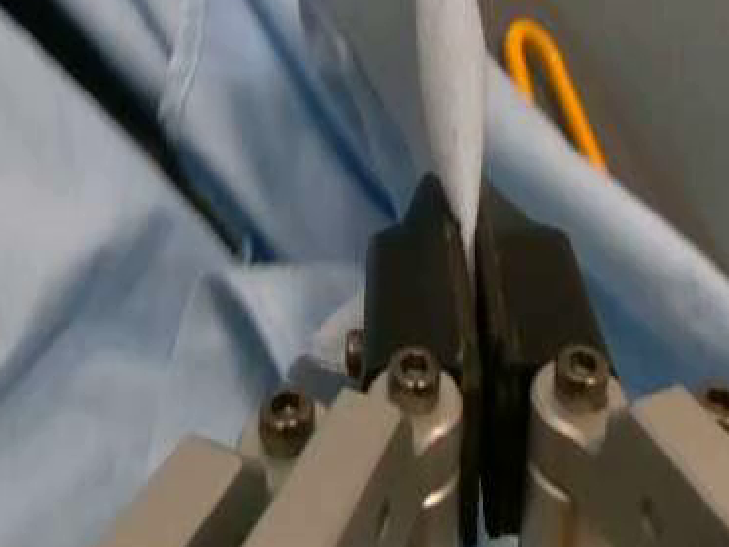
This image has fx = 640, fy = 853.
<question>At which pixel can you see the light blue shirt, and how far away, in centimetres?</question>
<answer>(6, 241), 15.1 centimetres</answer>
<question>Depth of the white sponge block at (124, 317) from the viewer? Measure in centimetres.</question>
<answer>I can't tell, because I don't see any white sponge block.</answer>
